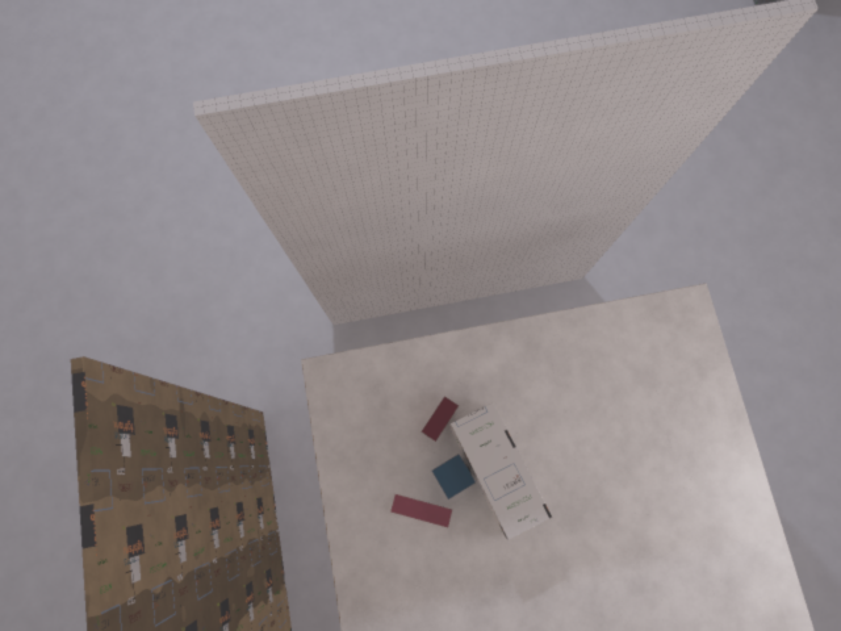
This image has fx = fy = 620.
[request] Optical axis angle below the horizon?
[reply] 77 deg
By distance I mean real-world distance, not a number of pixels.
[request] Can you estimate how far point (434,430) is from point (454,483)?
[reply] 4.0 in
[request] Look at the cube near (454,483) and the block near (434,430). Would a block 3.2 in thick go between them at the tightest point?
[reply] No
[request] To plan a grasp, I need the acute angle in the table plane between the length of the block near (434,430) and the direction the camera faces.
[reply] 35 deg
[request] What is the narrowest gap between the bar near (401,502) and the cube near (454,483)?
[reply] 0.7 in
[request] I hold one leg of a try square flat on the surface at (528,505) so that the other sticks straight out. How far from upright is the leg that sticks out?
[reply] 0 deg
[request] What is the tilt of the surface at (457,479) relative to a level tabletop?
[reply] 0 deg
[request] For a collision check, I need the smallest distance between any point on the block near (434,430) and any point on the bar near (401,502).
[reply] 4.3 in
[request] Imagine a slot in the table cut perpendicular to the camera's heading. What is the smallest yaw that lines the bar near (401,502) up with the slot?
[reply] 15 deg
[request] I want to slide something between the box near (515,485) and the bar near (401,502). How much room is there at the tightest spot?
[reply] 2.4 in
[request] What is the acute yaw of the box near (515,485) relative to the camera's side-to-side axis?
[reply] 64 deg
